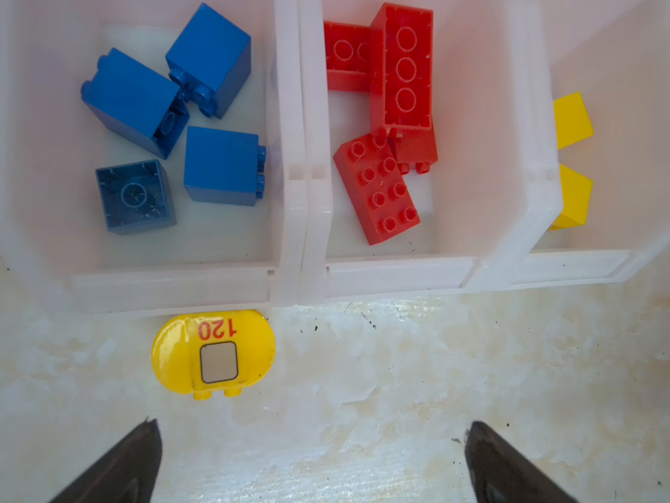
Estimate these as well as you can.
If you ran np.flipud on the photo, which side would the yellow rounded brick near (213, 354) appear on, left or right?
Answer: left
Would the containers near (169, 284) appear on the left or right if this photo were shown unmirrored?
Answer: left
